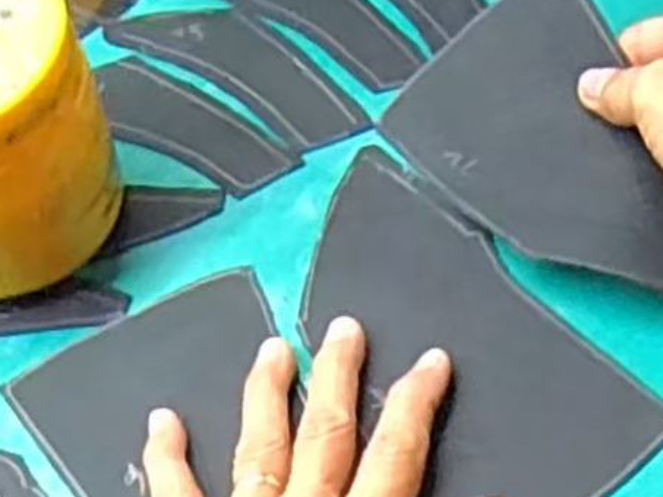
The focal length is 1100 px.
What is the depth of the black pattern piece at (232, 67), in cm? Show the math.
Opposite edges: (151, 13), (360, 131)
Real span ≈ 10.6 cm
Span in pixels = √((360 − 151)² + (131 − 13)²) = 240 px
Distance = focal length × real span ÷ span in pixels = 1100 × 10.6 ÷ 240 = 48.6 cm
